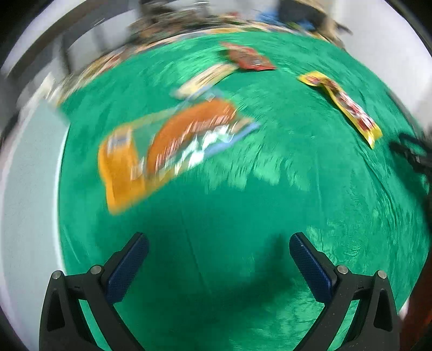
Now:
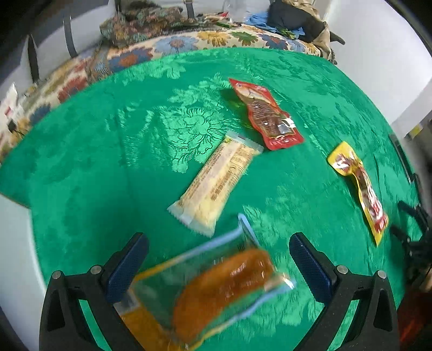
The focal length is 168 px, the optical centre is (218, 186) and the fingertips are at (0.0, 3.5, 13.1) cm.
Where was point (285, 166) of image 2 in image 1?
[258, 77]
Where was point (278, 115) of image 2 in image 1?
[253, 56]
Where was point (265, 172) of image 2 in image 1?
[239, 78]
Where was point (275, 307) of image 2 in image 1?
[244, 154]
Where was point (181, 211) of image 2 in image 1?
[176, 92]
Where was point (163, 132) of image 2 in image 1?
[175, 70]
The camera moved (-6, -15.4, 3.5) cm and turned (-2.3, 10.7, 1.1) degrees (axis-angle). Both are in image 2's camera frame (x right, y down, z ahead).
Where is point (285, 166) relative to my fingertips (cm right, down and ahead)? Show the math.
Match in image 1: (258, 77)
Lens distortion: too large to triangulate
Depth ≈ 17.9 cm
Right of the camera ≈ 7.7 cm
Down from the camera ≈ -2.3 cm
From the fingertips = (right, down, depth) − fingertips = (7.7, -2.3, 17.9) − (0.0, 3.5, 13.1) = (7.7, -5.8, 4.8) cm
Is that point where the fingertips would close? no
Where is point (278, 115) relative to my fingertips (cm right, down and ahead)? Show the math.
Match in image 1: (253, 56)
Lens distortion: too large to triangulate
Depth ≈ 19.8 cm
Right of the camera ≈ 8.0 cm
Down from the camera ≈ -9.4 cm
From the fingertips = (right, down, depth) − fingertips = (8.0, -9.4, 19.8) − (0.0, 3.5, 13.1) = (8.0, -12.9, 6.7) cm
Is that point where the fingertips would close? no
